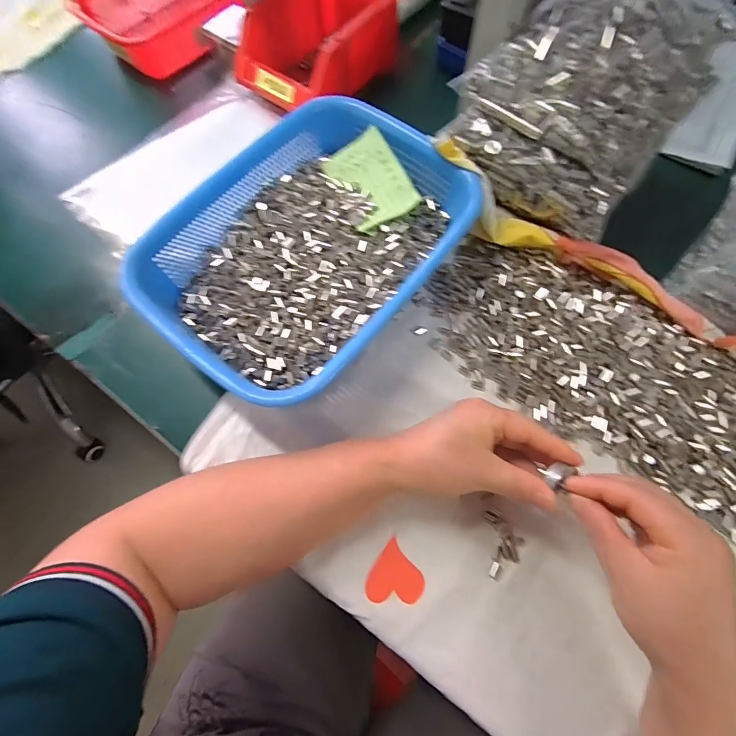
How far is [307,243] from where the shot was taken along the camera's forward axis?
0.355 metres

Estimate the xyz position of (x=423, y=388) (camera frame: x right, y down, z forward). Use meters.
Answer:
(0.051, 0.019, 0.343)

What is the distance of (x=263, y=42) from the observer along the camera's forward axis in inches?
17.12

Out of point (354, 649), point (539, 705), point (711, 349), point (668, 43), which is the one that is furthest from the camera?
point (354, 649)

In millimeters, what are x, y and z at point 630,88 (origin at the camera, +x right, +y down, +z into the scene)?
(197, -210, 280)

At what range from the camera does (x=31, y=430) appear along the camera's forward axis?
1.129 m

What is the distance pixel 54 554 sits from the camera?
22.7cm

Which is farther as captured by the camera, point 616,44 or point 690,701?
point 616,44

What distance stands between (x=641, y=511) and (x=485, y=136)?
30.5 cm

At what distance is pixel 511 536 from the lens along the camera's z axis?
0.299 m

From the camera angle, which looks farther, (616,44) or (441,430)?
(616,44)

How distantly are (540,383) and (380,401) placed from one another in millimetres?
145

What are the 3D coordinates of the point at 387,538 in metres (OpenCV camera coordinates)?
(0.015, 0.135, 0.297)

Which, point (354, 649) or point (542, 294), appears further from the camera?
point (354, 649)

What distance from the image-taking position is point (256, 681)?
37.5cm

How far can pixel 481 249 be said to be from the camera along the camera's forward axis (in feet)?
1.268

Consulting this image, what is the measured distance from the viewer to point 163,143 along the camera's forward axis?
405mm

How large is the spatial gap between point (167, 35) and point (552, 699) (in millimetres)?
767

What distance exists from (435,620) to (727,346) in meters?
0.340

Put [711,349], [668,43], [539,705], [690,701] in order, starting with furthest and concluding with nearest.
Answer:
1. [711,349]
2. [668,43]
3. [539,705]
4. [690,701]

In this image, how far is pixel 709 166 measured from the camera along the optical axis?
1.408ft

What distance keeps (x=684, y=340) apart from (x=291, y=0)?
558 mm

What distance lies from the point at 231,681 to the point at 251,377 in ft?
1.044
